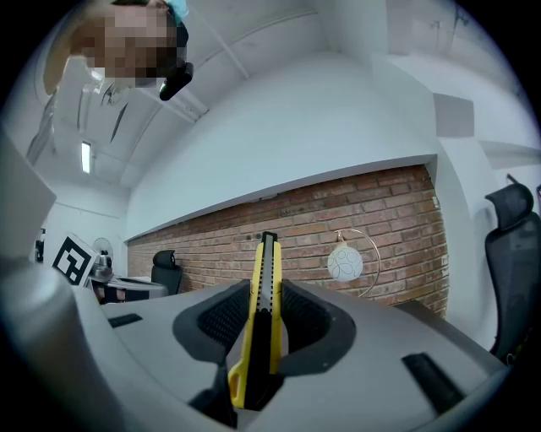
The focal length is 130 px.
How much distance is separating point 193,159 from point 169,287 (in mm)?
1155

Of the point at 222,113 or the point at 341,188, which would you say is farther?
the point at 222,113

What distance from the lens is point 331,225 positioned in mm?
599

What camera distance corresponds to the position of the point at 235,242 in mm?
822

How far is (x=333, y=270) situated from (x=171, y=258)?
1196 millimetres

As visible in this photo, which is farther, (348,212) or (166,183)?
(166,183)

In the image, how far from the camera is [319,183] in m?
0.66

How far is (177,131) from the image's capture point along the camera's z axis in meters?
1.59

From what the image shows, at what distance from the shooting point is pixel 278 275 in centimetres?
11.4

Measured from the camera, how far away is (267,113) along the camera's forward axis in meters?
0.76

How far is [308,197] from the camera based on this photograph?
67.5 cm

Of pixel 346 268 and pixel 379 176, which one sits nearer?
pixel 346 268

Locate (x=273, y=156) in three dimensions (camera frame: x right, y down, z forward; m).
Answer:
(0.028, -0.334, 0.656)

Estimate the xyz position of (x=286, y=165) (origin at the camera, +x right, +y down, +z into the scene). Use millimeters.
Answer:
(90, -261, 612)

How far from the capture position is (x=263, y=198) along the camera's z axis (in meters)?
0.80

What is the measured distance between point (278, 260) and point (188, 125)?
7.106 feet

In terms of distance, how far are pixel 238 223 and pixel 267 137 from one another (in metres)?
0.58

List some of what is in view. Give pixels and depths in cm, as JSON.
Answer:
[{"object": "knife", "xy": [267, 287], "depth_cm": 10.7}]
